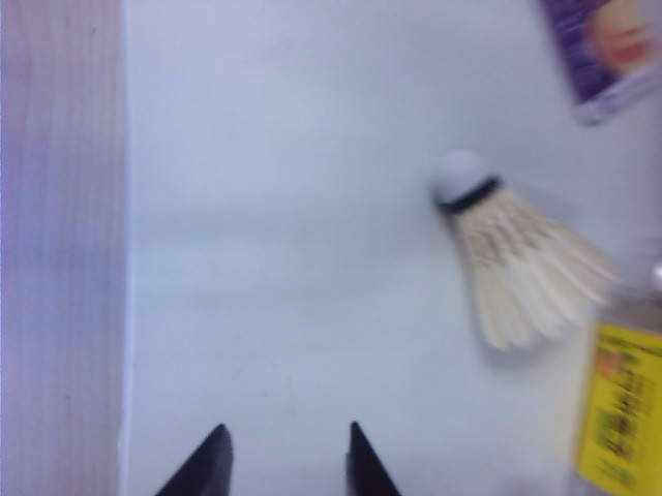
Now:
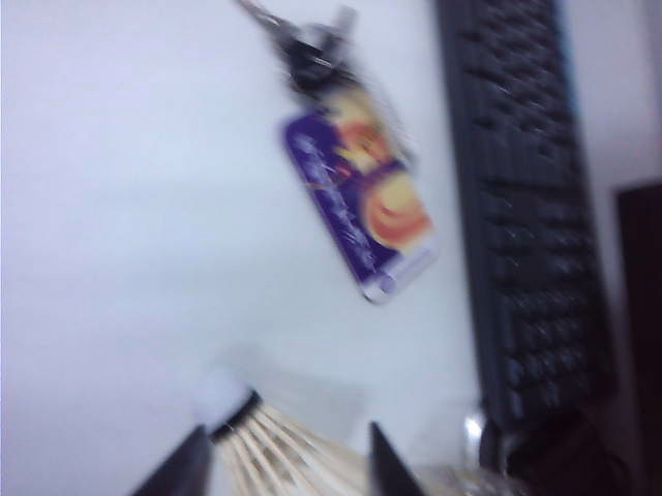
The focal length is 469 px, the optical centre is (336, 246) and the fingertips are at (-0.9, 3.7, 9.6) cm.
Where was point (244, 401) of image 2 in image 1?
[486, 181]
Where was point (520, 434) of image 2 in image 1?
out of view
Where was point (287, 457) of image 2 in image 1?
[522, 237]
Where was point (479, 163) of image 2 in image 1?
out of view
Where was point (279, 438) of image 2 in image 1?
[516, 220]
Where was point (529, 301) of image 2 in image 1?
out of view
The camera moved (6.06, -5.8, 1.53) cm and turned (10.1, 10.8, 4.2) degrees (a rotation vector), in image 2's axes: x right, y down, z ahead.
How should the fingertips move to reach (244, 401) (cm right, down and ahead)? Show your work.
In image 1: (486, 181)
Lens distortion: small
Without the rotation = (486, 181) rotated by (-10.1, -10.8, -4.2) degrees = (390, 258)
Parallax in x = 390 - 244 = 146 px
Pixels from centre = 390 - 336 = 54 px
Depth = (focal length * move right - pixels from centre * move ahead) / parallax = (469 * 6.06 - 54 * 1.53) / 146 = (2842.14 - 82.62) / 146 = 2759.52 / 146 = 18.9 cm
Right of the camera = (x - centre x) * depth / focal length = (244 - 336) * 18.9 / 469 = -3.7 cm
Down from the camera = (y - centre y) * depth / focal length = (401 - 246) * 18.9 / 469 = 6.2 cm
Offset = (right, down, depth) - fingertips = (-3.7, 6.2, 18.9) - (-0.9, 3.7, 9.6) = (-2.8, 2.5, 9.3) cm
Between the fingers? no
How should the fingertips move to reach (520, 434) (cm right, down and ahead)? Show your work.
In image 1: out of view, so can't triangulate
Depth by eye ~ 29.6 cm
Right of the camera = (x - centre x) * depth / focal length = (520 - 336) * 29.6 / 469 = 11.6 cm
Down from the camera = (y - centre y) * depth / focal length = (434 - 246) * 29.6 / 469 = 11.9 cm
Offset = (right, down, depth) - fingertips = (11.6, 11.9, 29.6) - (-0.9, 3.7, 9.6) = (12.5, 8.2, 20.0) cm
Between the fingers? no
